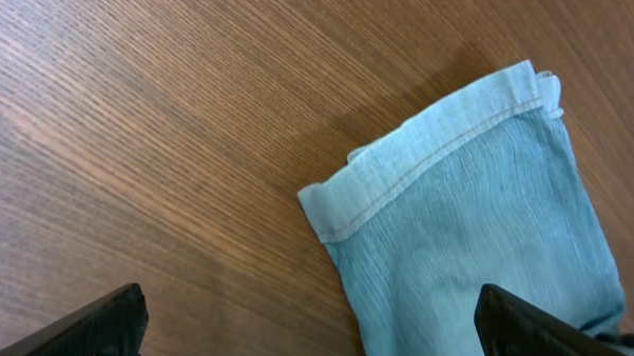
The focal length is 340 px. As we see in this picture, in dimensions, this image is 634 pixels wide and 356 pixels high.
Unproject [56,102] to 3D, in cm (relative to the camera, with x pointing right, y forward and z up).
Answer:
(-12.1, 15.6, 3.5)

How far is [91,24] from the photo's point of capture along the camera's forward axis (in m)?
0.159

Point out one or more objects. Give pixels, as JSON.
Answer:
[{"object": "hem", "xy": [439, 147]}]

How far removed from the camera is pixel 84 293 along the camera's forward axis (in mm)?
167

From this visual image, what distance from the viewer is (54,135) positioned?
0.157 meters

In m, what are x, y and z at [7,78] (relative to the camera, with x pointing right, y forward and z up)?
(-0.137, 0.149, 0.044)

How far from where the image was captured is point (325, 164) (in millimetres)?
210

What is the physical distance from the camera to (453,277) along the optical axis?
0.758ft

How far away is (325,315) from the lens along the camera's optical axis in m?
0.219

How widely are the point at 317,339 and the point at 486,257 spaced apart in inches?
5.13

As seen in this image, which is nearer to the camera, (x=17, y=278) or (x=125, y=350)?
(x=125, y=350)

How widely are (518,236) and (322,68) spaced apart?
18.3cm

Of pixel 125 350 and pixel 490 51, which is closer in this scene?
pixel 125 350

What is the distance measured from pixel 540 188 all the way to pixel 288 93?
19.7cm

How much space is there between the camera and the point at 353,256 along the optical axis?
0.212 m

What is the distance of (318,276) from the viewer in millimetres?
215

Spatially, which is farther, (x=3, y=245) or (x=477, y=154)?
(x=477, y=154)

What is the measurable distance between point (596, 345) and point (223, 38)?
189 mm
